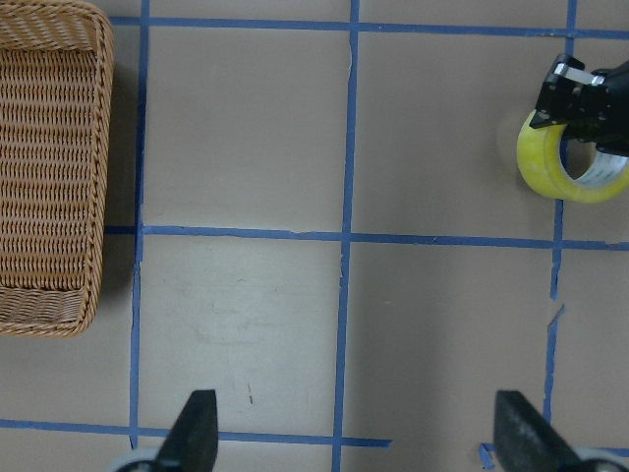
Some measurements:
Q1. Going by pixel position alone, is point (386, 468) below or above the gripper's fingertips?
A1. Below.

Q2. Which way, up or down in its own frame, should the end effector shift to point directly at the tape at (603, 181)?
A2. Up.

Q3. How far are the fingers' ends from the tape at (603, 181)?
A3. 43.1 cm.

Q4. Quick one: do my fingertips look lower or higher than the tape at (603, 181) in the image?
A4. Lower.

